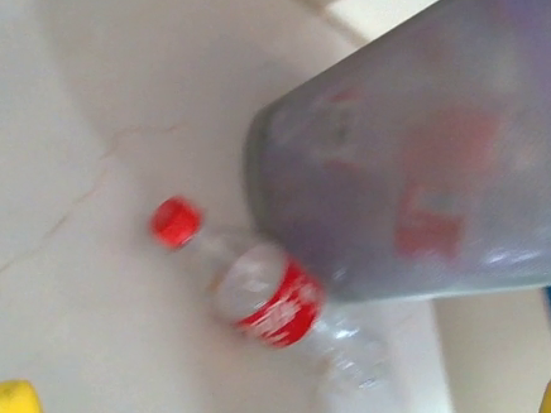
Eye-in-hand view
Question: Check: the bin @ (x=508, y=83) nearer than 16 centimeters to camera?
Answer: nope

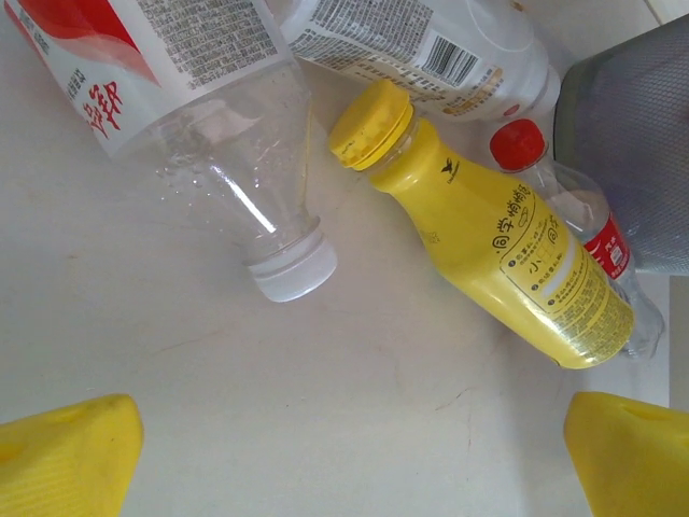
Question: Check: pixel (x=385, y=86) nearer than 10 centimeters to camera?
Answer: nope

